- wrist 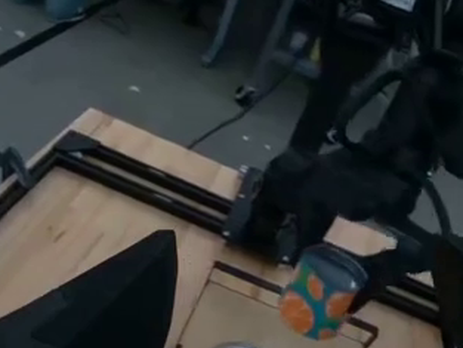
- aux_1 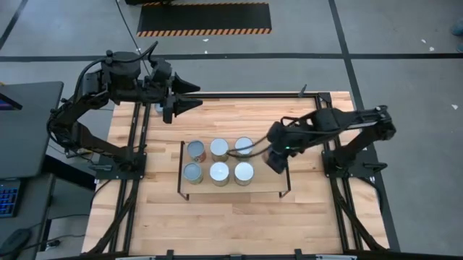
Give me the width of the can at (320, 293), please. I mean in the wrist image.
approx. 5.3 cm
